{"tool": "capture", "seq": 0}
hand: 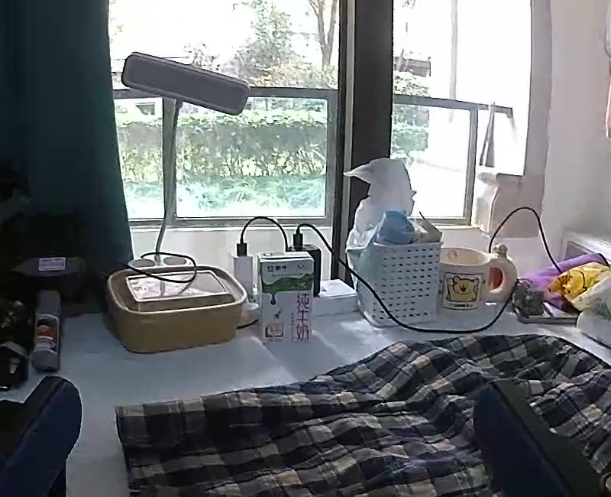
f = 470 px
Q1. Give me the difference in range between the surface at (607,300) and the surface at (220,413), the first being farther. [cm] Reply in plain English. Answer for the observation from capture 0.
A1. Compared with the surface at (220,413), the surface at (607,300) is farther from the lens by 16.7 cm.

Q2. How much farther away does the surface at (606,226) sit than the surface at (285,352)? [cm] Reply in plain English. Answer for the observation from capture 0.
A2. Relative to the camera, the surface at (606,226) is deeper than the surface at (285,352) by 152.5 cm.

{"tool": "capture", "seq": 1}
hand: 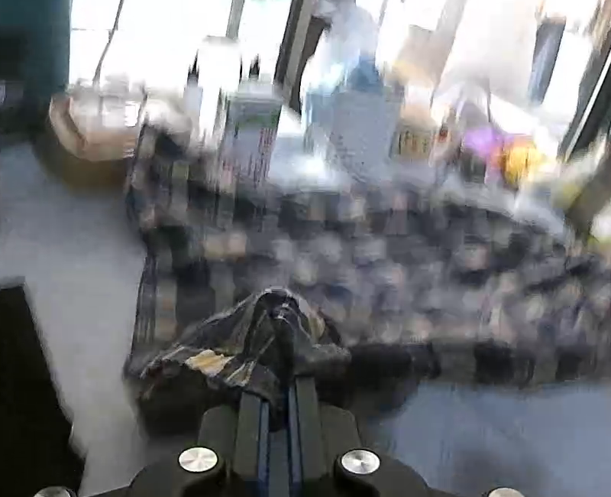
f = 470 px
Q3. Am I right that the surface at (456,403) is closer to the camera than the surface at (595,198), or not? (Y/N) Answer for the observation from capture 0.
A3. Y

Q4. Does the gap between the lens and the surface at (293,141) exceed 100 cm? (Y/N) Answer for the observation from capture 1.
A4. N

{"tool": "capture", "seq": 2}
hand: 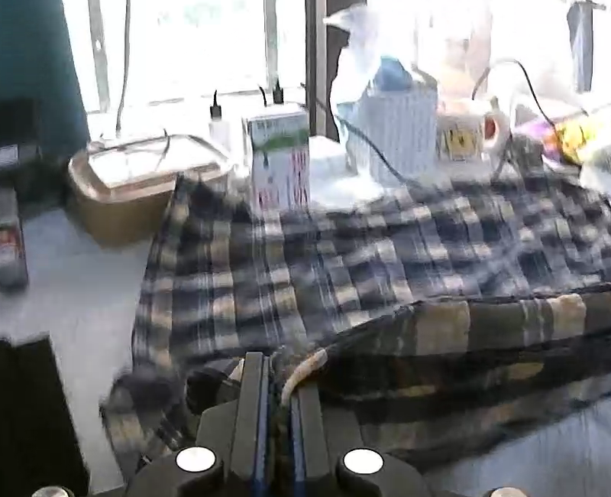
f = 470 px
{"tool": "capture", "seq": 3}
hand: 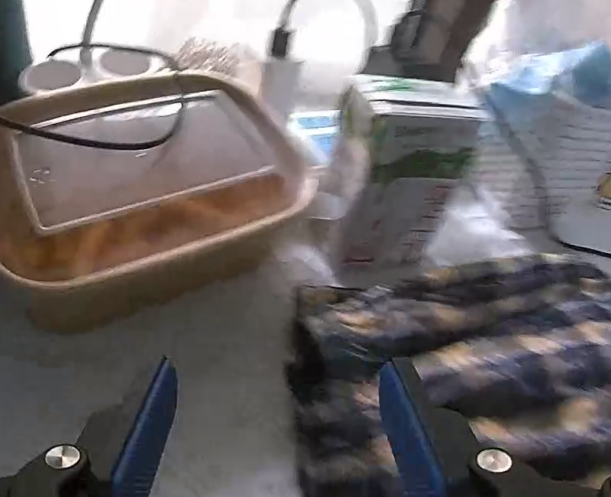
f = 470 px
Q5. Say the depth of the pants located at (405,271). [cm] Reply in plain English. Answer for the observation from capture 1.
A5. From where the picture was taken, the pants located at (405,271) are about 45.5 cm away.

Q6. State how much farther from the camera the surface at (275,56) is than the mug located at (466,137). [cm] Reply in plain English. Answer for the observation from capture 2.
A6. The surface at (275,56) is more remote from the camera than the mug located at (466,137) by 147.1 cm.

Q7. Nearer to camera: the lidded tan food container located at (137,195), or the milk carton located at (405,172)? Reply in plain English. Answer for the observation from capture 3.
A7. Between the lidded tan food container located at (137,195) and the milk carton located at (405,172), the one that comes first in depth is the lidded tan food container.

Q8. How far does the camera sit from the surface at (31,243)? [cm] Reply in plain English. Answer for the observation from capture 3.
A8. Measured from the camera, the surface at (31,243) is 16.6 cm away.

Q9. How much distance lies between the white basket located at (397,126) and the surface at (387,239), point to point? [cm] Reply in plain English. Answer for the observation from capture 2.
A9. From the white basket located at (397,126) to the surface at (387,239) it is 18.2 cm.

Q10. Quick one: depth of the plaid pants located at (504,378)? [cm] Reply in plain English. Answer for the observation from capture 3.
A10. From where the picture was taken, the plaid pants located at (504,378) are about 20.1 cm away.

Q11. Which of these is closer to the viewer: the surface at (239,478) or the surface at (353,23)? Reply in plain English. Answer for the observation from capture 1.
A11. Between the surface at (239,478) and the surface at (353,23), the lens is nearest to the surface at (239,478).

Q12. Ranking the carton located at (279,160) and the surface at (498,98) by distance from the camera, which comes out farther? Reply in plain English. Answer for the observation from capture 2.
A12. From the camera's viewpoint, the farther of the carton located at (279,160) and the surface at (498,98) is the surface at (498,98).

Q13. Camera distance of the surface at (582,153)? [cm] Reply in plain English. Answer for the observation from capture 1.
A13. The camera sees the surface at (582,153) at a depth of 107.0 cm.

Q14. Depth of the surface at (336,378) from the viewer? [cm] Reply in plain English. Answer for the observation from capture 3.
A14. Seen from the camera, the surface at (336,378) lies at a depth of 20.5 cm.

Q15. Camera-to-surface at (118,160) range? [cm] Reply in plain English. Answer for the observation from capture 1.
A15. In camera coordinates, the surface at (118,160) has a depth of 41.9 cm.

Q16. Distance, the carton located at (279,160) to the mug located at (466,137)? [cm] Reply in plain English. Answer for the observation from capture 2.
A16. The distance of the carton located at (279,160) from the mug located at (466,137) is about 27.1 cm.

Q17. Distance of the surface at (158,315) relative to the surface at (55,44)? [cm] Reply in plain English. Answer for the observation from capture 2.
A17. Straight-line distance, the surface at (55,44) to the surface at (158,315): 31.6 cm.

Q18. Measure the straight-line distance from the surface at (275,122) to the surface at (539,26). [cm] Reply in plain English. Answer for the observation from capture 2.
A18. The surface at (275,122) and the surface at (539,26) sit about 219.9 cm from each other.

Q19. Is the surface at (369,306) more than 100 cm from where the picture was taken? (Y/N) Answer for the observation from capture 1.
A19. N

